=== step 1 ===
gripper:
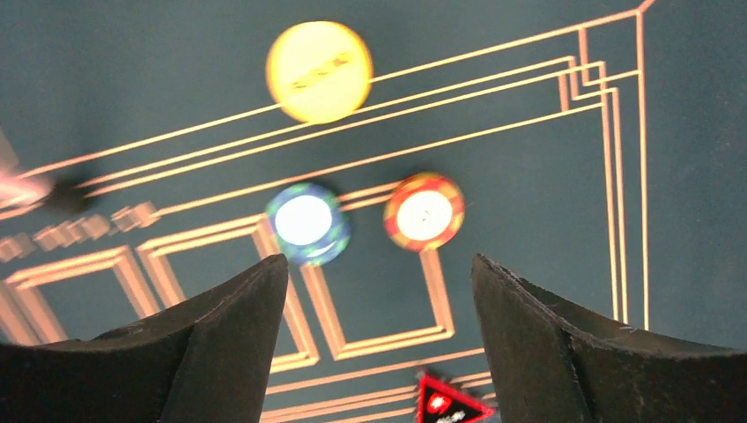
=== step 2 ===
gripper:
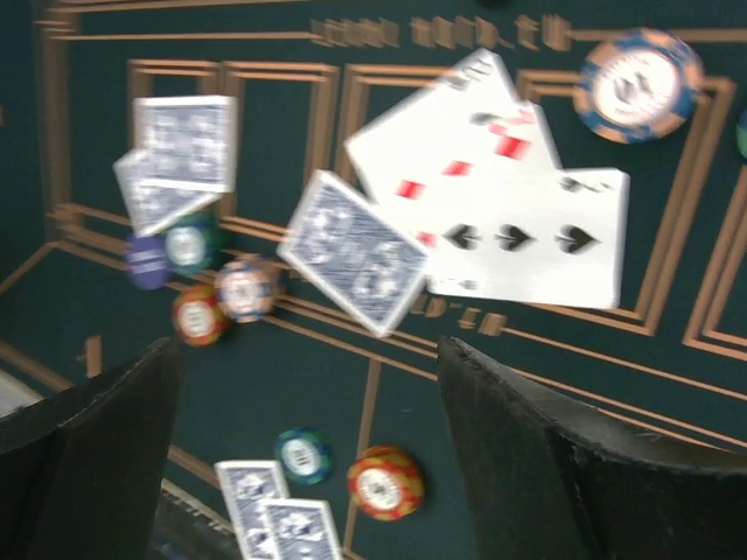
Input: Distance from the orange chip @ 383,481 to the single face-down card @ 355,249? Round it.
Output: The direct distance between the single face-down card @ 355,249 and the orange chip @ 383,481 works out to 14 cm.
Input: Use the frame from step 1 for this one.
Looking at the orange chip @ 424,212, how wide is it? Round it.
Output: The physical width of the orange chip @ 424,212 comes out to 4 cm.
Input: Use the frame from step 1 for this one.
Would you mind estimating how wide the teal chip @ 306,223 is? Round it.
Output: A gripper closing on the teal chip @ 306,223 needs an opening of about 4 cm.
